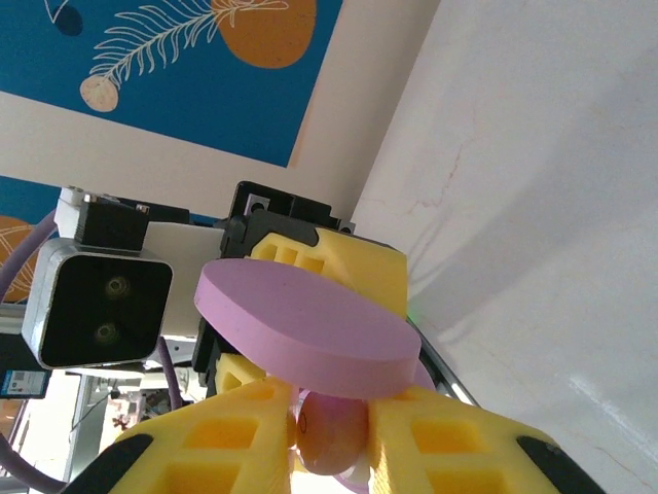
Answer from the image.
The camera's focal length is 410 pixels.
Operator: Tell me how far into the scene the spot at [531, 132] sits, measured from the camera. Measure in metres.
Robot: 0.429 metres
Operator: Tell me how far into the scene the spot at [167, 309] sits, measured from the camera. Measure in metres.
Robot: 0.172 metres
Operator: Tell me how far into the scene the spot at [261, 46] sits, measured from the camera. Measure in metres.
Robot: 0.616 metres
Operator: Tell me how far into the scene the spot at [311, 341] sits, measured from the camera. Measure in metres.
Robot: 0.072 metres
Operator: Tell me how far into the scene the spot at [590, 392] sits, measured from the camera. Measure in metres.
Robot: 0.334 metres
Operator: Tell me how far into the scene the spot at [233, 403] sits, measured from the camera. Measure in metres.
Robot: 0.073 metres
